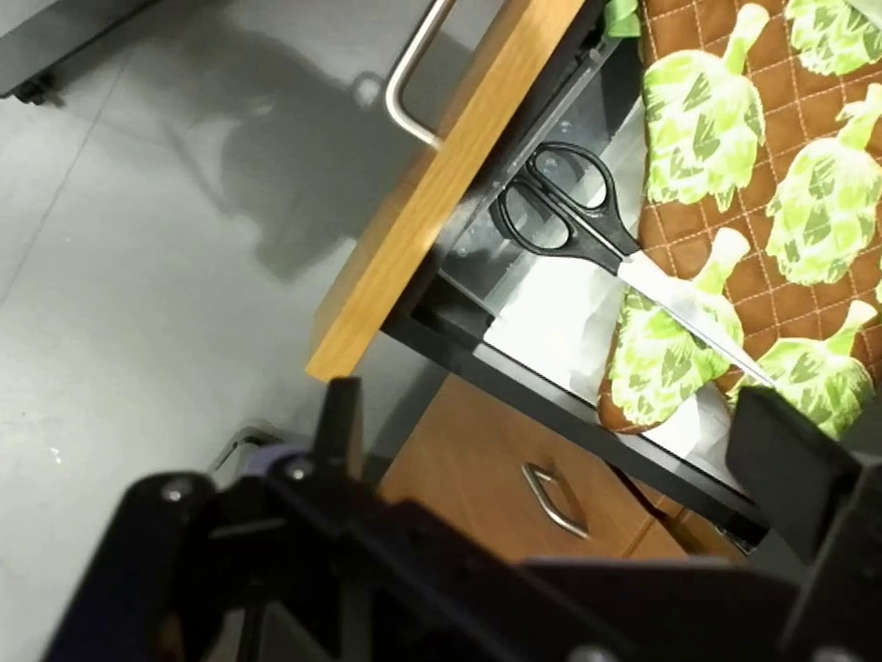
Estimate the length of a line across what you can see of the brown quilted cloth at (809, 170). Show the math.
Physical span ≈ 12.7 cm
Opposite edges: (735, 306), (867, 65)
Apparent span = √((867 - 735)² + (306 - 65)²) = 275 px
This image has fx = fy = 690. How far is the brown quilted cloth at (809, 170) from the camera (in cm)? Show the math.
Distance from the camera = focal length × physical span / apparent span = 690 × 12.7 / 275 = 31.9 cm
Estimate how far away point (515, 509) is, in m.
0.645
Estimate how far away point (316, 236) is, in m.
1.160
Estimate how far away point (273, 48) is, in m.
1.074
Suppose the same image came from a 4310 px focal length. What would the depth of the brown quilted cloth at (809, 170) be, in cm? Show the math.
Distance from the camera = focal length × physical span / apparent span = 4310 × 12.7 / 275 = 199.0 cm
